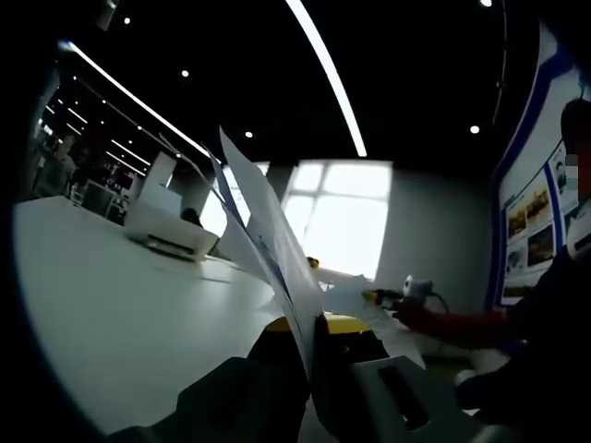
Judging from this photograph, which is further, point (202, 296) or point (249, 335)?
point (202, 296)

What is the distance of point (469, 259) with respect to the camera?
70.68 inches

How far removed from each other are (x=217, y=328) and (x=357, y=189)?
9.070ft

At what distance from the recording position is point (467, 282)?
171.2 centimetres

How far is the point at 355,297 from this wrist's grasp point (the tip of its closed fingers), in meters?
0.450

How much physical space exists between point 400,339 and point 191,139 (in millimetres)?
4395

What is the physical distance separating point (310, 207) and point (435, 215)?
1.836 metres

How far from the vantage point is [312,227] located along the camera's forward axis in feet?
9.418

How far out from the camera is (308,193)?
3.117m

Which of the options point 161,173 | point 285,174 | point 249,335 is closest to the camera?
point 249,335

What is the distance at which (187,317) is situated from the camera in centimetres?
21.0

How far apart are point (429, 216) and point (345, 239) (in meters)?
1.190

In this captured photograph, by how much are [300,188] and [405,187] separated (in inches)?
66.19

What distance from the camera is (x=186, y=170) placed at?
210.84 inches

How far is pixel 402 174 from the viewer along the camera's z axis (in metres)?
2.579

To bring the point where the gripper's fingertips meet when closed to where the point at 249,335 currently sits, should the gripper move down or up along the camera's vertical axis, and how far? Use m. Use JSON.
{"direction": "down", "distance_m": 0.116}

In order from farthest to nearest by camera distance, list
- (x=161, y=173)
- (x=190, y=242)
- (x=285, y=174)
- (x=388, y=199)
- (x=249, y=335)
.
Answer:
(x=161, y=173) → (x=285, y=174) → (x=388, y=199) → (x=190, y=242) → (x=249, y=335)

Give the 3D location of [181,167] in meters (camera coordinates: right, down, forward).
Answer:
(-4.324, -1.796, 5.208)

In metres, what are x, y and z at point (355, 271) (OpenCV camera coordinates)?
(0.559, 0.636, 2.381)

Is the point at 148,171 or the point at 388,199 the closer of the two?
the point at 388,199

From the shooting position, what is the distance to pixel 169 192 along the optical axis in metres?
0.826

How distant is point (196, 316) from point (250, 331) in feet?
0.287

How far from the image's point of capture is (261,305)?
43.8 cm

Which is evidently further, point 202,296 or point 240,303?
point 240,303

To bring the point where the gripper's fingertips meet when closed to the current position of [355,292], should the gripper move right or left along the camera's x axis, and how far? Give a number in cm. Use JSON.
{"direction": "right", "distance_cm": 13.1}

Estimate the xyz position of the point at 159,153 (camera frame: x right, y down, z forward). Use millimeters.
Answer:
(-4185, -1865, 3861)

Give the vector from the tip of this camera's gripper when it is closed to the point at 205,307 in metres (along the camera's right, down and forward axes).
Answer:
(-0.183, 0.099, 0.153)
